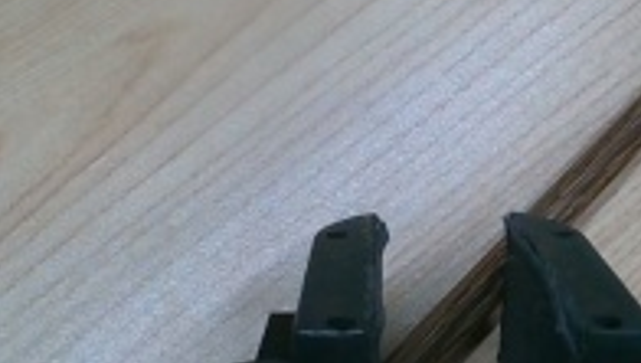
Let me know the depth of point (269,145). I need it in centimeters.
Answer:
12.5 cm.
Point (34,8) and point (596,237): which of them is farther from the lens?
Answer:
Point (34,8).
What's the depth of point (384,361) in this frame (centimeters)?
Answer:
10.8 cm.
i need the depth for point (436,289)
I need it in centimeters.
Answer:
11.2 cm.
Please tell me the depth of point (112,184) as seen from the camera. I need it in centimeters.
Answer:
12.4 cm.
